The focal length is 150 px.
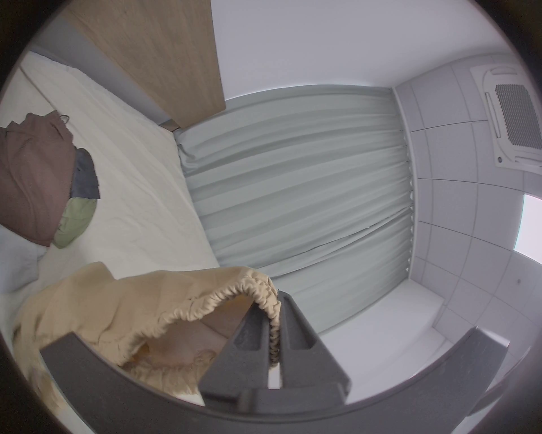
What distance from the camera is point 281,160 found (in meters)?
1.164

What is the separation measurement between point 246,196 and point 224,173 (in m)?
0.262

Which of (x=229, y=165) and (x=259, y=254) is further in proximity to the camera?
(x=259, y=254)

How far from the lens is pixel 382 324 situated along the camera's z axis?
144.0cm

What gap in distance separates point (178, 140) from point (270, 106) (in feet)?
2.531

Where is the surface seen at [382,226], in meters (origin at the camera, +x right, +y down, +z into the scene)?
(1.327, 0.107, 1.490)

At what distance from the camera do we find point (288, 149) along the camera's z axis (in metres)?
1.148

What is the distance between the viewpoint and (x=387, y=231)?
4.970 feet

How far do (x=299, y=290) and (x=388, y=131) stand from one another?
205.8 centimetres

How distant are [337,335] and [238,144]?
2.526 m

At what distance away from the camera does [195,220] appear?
3.401 ft

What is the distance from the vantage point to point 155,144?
0.657 meters

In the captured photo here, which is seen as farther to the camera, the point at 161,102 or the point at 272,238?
the point at 272,238

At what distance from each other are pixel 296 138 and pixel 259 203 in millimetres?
639

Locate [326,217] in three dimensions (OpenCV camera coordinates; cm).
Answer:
(53.1, -0.6, 134.3)

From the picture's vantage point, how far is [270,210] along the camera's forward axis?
1238 millimetres

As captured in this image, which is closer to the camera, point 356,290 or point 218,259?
point 218,259

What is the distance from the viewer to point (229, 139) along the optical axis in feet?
3.421

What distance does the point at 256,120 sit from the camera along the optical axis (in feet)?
3.384

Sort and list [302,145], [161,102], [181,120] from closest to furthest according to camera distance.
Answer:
1. [161,102]
2. [181,120]
3. [302,145]

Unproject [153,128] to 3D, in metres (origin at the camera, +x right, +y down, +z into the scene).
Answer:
(-0.705, -0.534, 0.643)

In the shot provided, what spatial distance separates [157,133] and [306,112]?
3.768ft

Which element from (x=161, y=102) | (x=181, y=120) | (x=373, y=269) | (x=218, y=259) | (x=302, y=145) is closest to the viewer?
(x=161, y=102)
